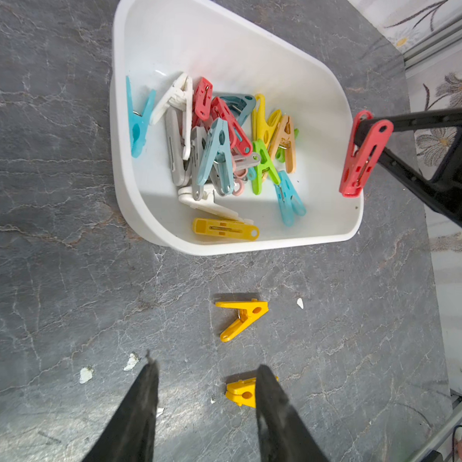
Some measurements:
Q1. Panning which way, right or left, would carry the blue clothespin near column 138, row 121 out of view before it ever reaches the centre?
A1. right

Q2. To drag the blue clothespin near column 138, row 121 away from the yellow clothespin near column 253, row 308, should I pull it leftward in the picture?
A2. yes

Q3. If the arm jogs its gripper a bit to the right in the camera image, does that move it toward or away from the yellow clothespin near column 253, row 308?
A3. toward

